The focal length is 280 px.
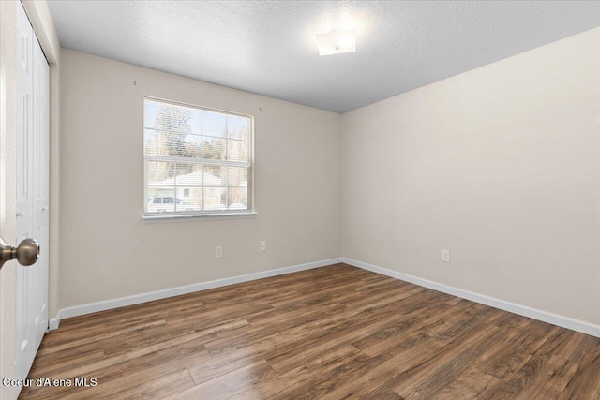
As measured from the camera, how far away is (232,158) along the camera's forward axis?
3438mm

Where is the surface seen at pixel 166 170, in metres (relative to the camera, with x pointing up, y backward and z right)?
(0.31, -2.96, -1.39)

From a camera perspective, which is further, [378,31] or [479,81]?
[479,81]

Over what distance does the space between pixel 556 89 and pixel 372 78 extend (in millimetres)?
1561

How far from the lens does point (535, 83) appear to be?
245cm

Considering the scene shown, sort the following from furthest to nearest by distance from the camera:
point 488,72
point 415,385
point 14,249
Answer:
point 488,72 → point 415,385 → point 14,249

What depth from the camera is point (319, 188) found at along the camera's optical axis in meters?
4.15

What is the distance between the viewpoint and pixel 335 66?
2816mm

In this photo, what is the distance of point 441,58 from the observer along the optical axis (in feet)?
8.61

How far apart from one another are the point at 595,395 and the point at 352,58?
9.30ft

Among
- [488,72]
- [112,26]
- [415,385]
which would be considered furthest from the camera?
[488,72]

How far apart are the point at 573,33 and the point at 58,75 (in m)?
4.08

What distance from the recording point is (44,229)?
208cm

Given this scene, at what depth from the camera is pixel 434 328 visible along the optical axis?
2.28m

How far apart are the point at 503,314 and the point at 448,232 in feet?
2.89

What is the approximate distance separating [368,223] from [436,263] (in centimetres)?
104

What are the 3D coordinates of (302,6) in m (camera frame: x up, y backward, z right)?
(1.32, -1.93, 0.02)

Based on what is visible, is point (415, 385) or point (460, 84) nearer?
point (415, 385)

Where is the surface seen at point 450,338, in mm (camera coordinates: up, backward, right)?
(-1029, -2113, 1116)

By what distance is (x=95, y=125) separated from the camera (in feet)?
8.43

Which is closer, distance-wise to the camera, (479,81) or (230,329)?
(230,329)

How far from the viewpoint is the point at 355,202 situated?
418cm

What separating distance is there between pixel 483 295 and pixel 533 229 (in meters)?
0.79
